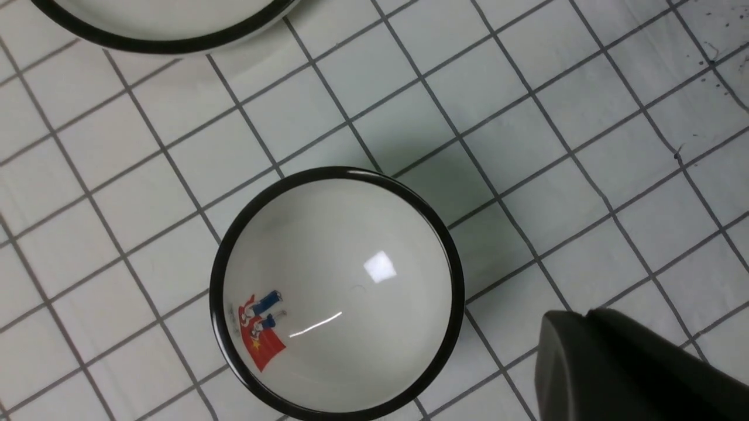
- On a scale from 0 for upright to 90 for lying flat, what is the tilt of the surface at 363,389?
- about 19 deg
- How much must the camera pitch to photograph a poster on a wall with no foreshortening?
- about 85 deg
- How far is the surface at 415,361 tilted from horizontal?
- about 76 deg
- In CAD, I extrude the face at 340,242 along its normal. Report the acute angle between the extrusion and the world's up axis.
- about 28 deg
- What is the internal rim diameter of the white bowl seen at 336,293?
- about 10.5cm
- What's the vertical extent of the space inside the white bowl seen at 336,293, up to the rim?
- about 4.5cm
